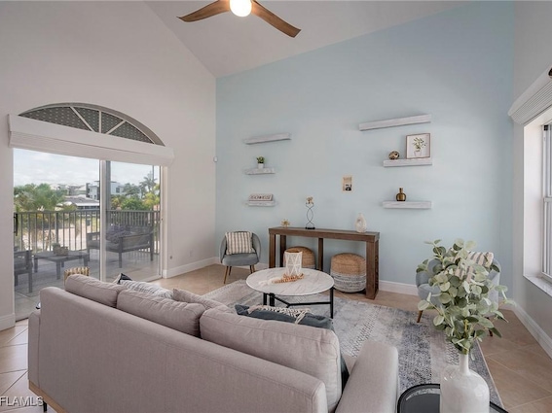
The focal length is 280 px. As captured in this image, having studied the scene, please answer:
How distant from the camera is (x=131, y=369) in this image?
48.8 inches

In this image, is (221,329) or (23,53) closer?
(221,329)

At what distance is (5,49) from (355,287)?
185 inches

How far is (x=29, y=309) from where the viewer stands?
3221mm

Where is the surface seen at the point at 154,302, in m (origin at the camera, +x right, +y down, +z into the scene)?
(-0.60, 0.48, 1.40)

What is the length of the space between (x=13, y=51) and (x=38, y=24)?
0.46 meters

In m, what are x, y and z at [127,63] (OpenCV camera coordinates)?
(-2.10, -2.03, 4.00)

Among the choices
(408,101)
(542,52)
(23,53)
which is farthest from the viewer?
(408,101)

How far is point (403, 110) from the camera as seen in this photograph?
372 cm

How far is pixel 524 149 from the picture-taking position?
280cm

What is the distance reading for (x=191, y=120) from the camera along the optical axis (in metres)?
4.98

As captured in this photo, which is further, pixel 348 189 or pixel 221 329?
pixel 348 189

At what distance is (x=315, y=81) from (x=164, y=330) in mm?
4256

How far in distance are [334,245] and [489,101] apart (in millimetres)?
2700

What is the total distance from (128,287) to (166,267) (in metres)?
3.04

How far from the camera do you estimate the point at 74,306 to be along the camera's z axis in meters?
1.53

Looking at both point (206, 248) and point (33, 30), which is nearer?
point (33, 30)

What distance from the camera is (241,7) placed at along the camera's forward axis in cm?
219

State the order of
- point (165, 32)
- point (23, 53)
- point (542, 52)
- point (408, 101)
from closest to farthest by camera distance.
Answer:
point (542, 52) < point (23, 53) < point (408, 101) < point (165, 32)

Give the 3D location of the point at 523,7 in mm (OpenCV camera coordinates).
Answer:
(2644, -2132, 2819)

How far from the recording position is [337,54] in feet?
13.8

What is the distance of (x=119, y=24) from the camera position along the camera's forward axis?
3.91 m

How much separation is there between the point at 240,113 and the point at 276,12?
5.76ft
